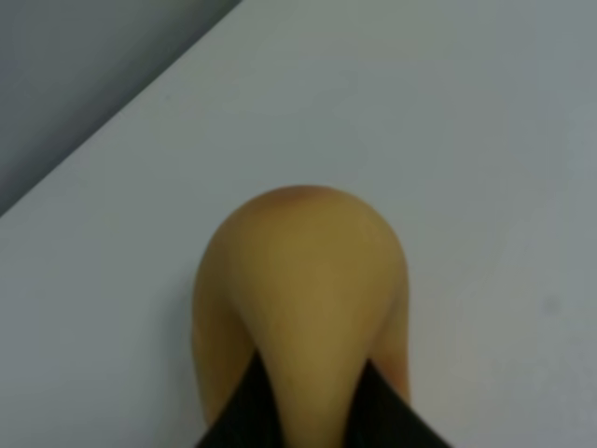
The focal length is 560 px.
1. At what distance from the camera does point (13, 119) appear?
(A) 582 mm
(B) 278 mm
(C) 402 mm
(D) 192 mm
(D)
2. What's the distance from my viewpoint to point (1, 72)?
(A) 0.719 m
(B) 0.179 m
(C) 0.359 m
(B)
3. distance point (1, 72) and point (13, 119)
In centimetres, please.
1.8 cm.
